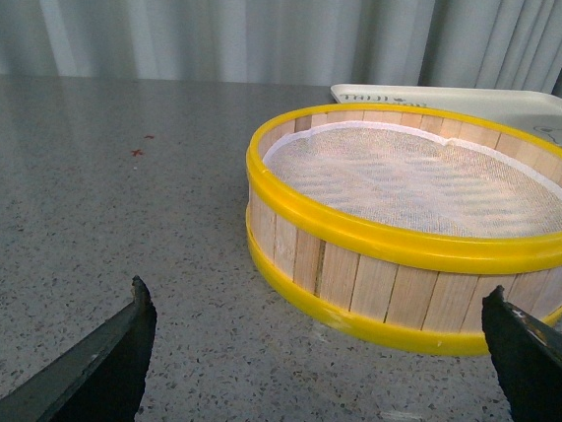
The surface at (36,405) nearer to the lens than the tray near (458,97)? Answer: yes
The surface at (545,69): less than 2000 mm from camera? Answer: yes
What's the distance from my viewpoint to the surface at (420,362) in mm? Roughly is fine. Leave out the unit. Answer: 189
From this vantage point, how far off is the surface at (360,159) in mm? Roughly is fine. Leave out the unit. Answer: 336
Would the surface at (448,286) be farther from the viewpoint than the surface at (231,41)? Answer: no
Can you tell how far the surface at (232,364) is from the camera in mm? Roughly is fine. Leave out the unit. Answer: 183
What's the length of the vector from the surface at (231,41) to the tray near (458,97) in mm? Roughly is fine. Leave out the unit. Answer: 396
